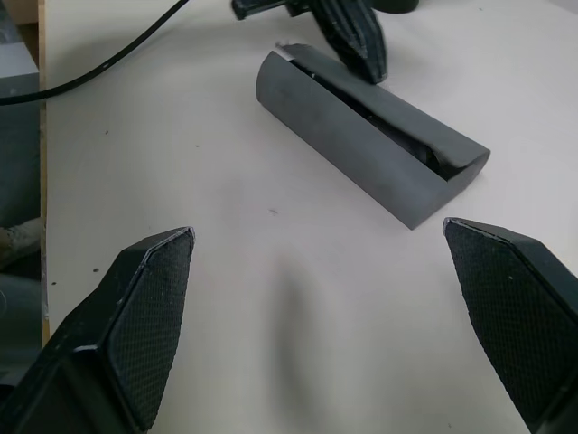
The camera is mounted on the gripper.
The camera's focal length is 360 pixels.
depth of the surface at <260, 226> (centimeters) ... 19.6
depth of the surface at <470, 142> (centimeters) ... 21.2
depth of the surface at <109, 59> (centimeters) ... 28.5
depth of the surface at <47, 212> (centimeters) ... 19.8
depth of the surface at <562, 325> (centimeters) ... 5.9
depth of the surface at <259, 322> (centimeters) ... 16.3
